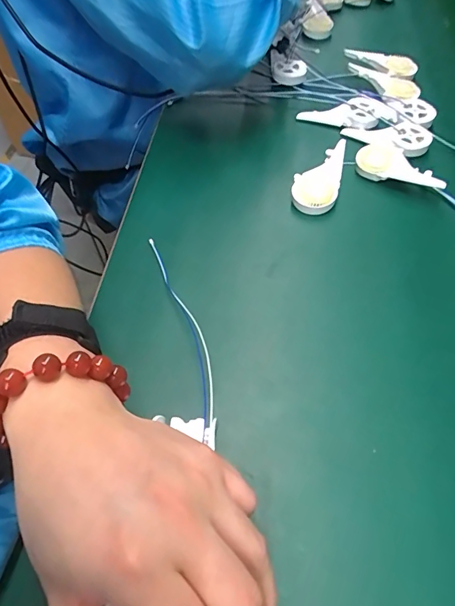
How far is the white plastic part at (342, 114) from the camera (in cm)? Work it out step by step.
Endpoints: (296, 114), (378, 119)
True size ≈ 9.7 cm
Size in pixels = √((378 − 296)² + (119 − 114)²) = 82 px
Focal length ≈ 410 px
Depth = focal length × true size ÷ size in pixels = 410 × 9.7 ÷ 82 = 48.5 cm
